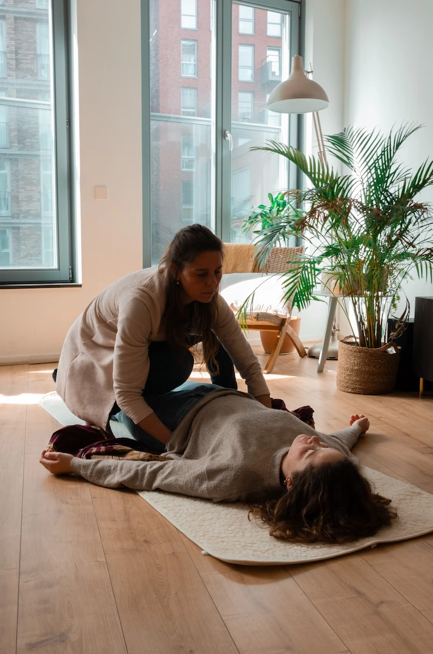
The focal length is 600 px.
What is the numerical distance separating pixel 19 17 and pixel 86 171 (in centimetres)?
108

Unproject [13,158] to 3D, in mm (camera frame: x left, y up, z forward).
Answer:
(1362, 1128, 4027)

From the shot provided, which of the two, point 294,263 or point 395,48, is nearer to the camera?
point 294,263

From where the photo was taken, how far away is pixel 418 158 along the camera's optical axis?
388 centimetres

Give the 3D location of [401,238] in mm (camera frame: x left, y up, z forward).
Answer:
(-966, 459, 3127)

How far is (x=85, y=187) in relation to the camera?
13.2ft

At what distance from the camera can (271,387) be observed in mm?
3389

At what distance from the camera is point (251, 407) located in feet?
6.38

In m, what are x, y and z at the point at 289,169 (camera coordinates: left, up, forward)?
(-0.61, 1.32, 5.01)

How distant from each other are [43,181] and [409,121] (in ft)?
8.17

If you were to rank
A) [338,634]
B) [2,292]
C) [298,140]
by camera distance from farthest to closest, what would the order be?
[298,140] > [2,292] > [338,634]

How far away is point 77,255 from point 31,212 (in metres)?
0.42

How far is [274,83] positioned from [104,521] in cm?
411

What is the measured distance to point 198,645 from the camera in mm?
1153

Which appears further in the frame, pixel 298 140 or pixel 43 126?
pixel 298 140

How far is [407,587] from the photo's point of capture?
4.48ft

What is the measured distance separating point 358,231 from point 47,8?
2.60 meters

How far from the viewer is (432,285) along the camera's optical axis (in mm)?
3707

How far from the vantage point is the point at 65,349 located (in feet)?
8.20

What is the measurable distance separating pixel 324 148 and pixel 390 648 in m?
4.05

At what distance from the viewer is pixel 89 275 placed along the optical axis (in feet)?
13.5

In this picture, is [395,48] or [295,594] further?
[395,48]

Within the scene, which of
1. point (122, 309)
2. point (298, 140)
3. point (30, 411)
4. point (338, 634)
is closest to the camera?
point (338, 634)
